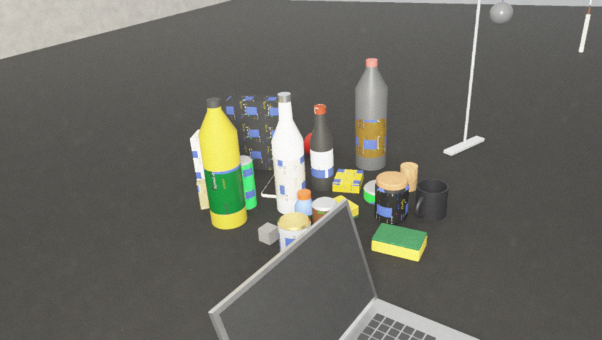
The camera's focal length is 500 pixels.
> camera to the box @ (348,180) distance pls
~1.318 metres
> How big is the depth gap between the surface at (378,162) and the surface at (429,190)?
~0.202 metres
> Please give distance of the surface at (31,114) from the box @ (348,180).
~1.458 metres
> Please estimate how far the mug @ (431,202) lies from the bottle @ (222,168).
~0.487 metres
